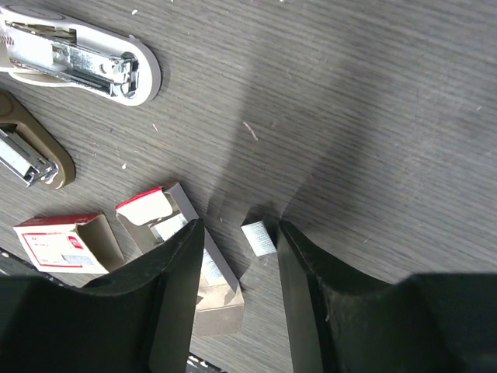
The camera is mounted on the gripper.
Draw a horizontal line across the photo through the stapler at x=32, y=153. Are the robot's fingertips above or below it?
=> below
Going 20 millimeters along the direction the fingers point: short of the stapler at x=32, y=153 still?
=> yes
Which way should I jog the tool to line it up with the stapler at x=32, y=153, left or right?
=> left
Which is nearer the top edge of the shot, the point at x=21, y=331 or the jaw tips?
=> the jaw tips
